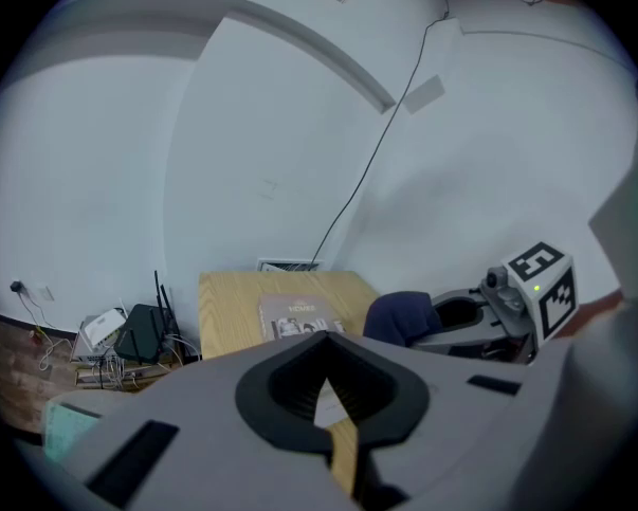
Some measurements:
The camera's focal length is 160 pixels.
Input: I want to know how far point x=311, y=324 is from the camera.
[1] 32 centimetres
[2] 22 centimetres
Output: [1] 32 centimetres
Input: Which is at less depth: point x=202, y=128 or point x=392, y=320?
[1] point x=392, y=320
[2] point x=202, y=128
Output: [1] point x=392, y=320
Input: How far off is point x=230, y=210 from whoever took this picture?
[1] 190 centimetres
[2] 47 centimetres
[3] 94 centimetres
[4] 384 centimetres
Output: [2] 47 centimetres
Input: Of point x=202, y=281 and point x=288, y=275, which has the smaller depth?
[1] point x=288, y=275
[2] point x=202, y=281
Output: [2] point x=202, y=281
Input: Can you tell if point x=343, y=124 is more than 80 centimetres away from the camera?
[1] No
[2] Yes
Output: [1] No
